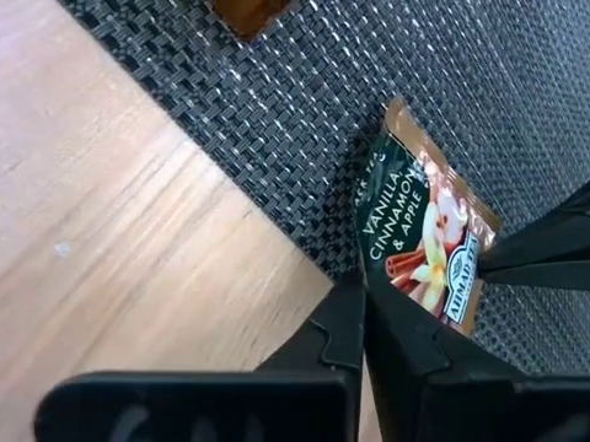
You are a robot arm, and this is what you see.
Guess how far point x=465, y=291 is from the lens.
13.4 cm
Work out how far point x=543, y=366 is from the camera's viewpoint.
16.7 cm
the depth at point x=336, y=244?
11.0 cm
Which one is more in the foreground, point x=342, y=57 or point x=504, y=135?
point x=342, y=57
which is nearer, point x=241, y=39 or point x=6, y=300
point x=6, y=300
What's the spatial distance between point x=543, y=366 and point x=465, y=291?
7.4 cm
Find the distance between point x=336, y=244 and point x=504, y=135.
9.9 cm
